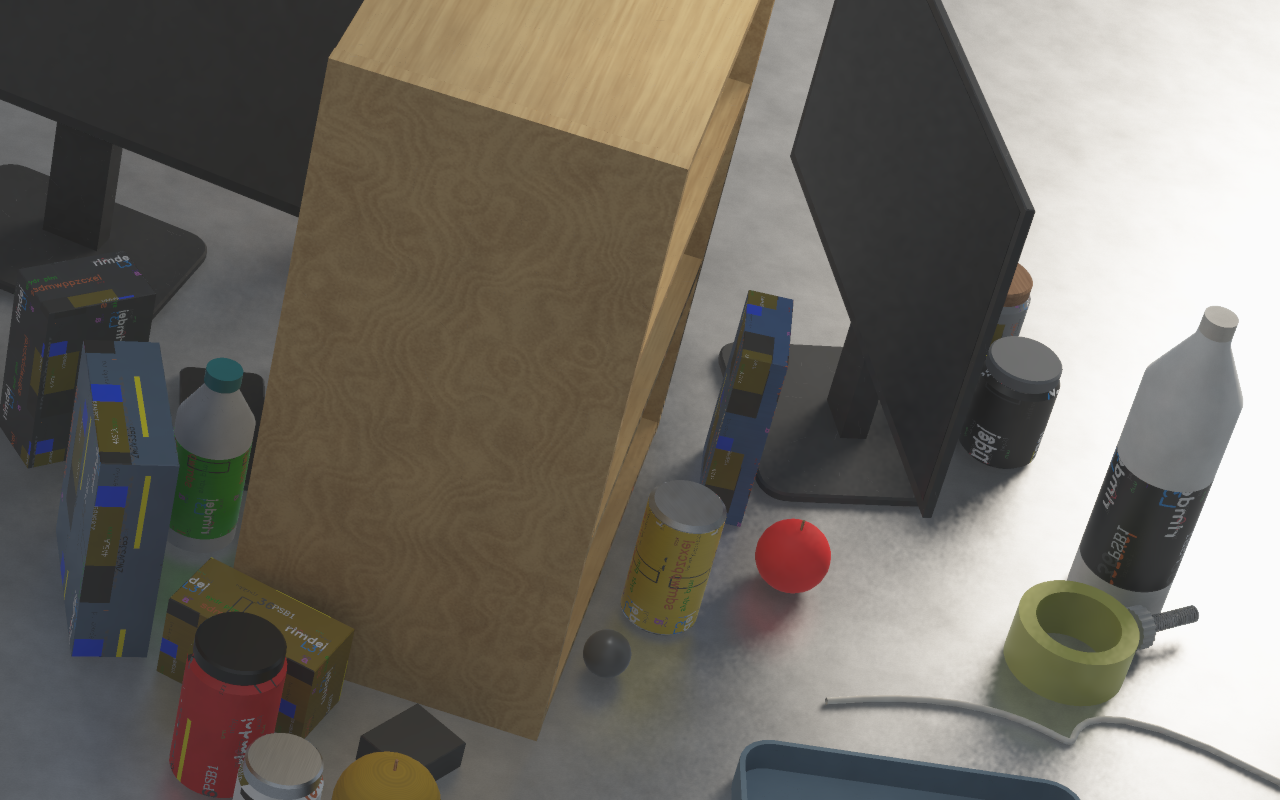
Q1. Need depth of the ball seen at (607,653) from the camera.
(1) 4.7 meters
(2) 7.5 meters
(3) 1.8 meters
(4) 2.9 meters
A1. (4) 2.9 meters

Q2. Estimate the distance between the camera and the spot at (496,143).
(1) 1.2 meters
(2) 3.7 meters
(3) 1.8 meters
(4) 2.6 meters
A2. (4) 2.6 meters

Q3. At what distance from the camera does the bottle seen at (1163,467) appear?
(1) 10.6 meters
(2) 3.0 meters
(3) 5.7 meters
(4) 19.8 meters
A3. (2) 3.0 meters

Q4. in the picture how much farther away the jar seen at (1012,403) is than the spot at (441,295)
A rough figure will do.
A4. 0.6 meters

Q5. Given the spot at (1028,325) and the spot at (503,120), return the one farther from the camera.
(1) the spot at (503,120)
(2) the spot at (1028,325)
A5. (2) the spot at (1028,325)

